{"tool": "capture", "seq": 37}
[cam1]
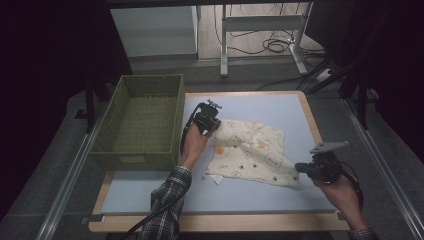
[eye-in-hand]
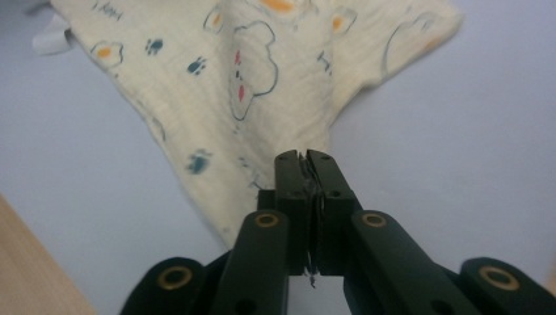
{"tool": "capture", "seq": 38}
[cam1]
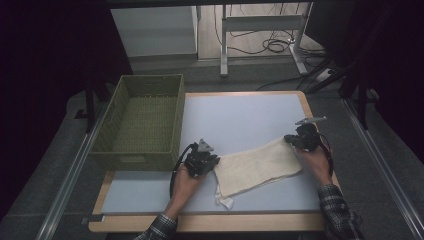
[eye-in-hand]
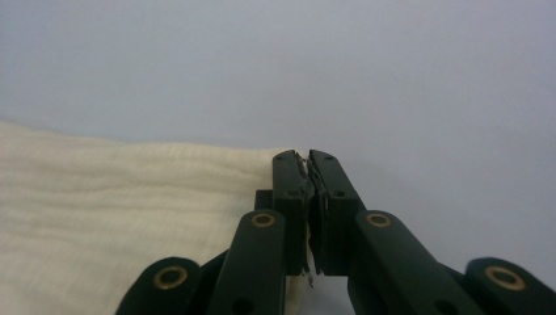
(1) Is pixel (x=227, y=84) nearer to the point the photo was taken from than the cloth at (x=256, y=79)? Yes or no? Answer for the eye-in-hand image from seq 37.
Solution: No.
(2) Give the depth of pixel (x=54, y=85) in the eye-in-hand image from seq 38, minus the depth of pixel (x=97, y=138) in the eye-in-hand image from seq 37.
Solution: -2.8 cm.
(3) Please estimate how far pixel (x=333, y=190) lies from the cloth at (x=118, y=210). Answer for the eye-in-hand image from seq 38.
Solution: 9.0 cm.
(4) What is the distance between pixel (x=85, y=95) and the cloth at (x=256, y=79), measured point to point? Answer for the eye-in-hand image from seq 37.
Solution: 13.9 cm.
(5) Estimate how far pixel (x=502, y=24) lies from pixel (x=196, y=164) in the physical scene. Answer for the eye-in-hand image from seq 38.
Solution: 18.7 cm.
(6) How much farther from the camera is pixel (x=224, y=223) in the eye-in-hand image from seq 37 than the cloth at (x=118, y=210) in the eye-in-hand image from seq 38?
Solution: 4.7 cm.
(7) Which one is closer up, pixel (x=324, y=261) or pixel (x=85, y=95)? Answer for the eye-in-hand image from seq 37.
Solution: Pixel (x=324, y=261).
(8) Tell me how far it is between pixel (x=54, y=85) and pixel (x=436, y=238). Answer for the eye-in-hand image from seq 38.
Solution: 21.8 cm.
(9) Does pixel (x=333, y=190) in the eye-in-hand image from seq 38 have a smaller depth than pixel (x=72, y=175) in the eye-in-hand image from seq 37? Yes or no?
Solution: Yes.
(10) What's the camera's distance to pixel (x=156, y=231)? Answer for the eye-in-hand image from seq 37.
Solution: 17.1 cm.
